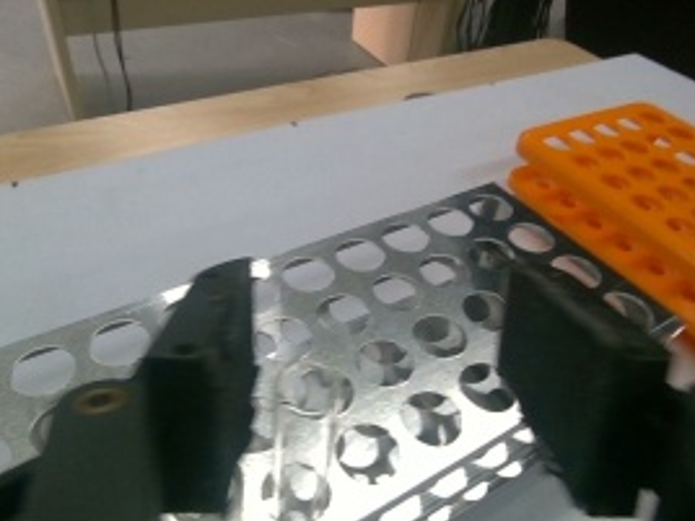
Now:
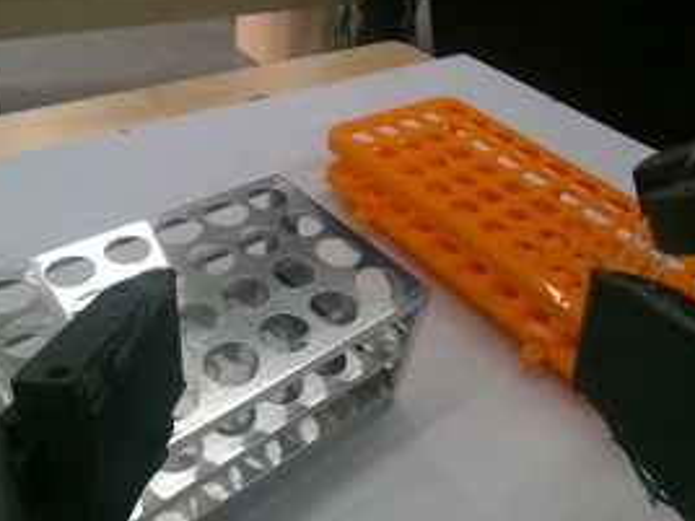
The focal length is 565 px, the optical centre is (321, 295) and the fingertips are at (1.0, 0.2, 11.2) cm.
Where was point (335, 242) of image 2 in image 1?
[573, 260]
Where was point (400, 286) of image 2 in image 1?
[651, 315]
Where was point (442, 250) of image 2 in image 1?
[645, 271]
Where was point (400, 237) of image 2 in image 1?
[596, 252]
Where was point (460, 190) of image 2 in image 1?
[672, 207]
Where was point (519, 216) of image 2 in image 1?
out of view
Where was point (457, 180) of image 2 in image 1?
[667, 195]
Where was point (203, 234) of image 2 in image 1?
[432, 243]
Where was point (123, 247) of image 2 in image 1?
[352, 251]
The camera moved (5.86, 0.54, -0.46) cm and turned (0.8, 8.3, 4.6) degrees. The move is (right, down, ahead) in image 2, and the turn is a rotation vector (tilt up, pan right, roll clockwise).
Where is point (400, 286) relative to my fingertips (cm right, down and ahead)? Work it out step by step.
Same point in image 1: (651, 315)
Lens distortion: small
With the camera's turn undone = (651, 315) rotated by (-0.8, -8.3, -4.6) degrees = (550, 300)
Shift in x = 550 - 400 = 150 px
Pixels from centre = 550 - 321 = 229 px
Depth = (focal length * move right - pixels from centre * move ahead) / shift = (565 * 5.86 - 229 * (-0.46)) / 150 = (3310.9 - (-105.34)) / 150 = 3416.24 / 150 = 22.8 cm
Right of the camera = (x - centre x) * depth / focal length = (400 - 321) * 22.8 / 565 = 3.2 cm
Down from the camera = (y - centre y) * depth / focal length = (286 - 295) * 22.8 / 565 = -0.4 cm
From the fingertips = (right, down, depth) - fingertips = (3.2, -0.4, 22.8) - (1.0, 0.2, 11.2) = (2.2, -0.6, 11.6) cm
Would the fingertips close on that exact spot? no
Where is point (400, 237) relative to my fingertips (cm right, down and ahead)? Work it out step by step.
Same point in image 1: (596, 252)
Lens distortion: small
With the camera's turn undone = (596, 252) rotated by (-0.8, -8.3, -4.6) degrees = (497, 245)
Shift in x = 497 - 400 = 97 px
Pixels from centre = 497 - 321 = 176 px
Depth = (focal length * move right - pixels from centre * move ahead) / shift = (565 * 5.86 - 176 * (-0.46)) / 97 = (3310.9 - (-80.96)) / 97 = 3391.86 / 97 = 35.0 cm
Right of the camera = (x - centre x) * depth / focal length = (400 - 321) * 35.0 / 565 = 4.9 cm
Down from the camera = (y - centre y) * depth / focal length = (237 - 295) * 35.0 / 565 = -3.6 cm
From the fingertips = (right, down, depth) - fingertips = (4.9, -3.6, 35.0) - (1.0, 0.2, 11.2) = (3.9, -3.8, 23.8) cm
Would the fingertips close on that exact spot? no
